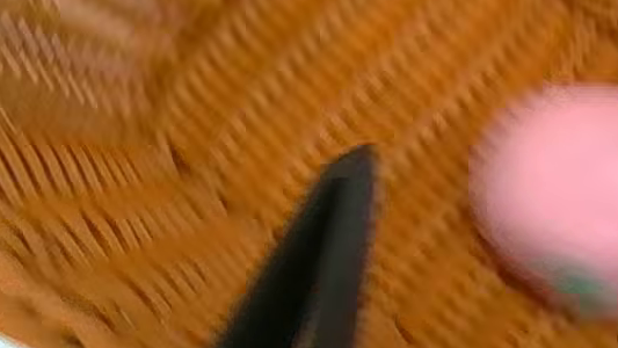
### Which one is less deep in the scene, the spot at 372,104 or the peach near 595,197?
the peach near 595,197

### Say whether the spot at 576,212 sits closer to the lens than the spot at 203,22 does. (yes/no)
yes

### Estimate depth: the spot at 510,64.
25.3 cm

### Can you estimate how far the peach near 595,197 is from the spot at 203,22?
14.9 cm

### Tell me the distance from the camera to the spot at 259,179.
25.9 cm

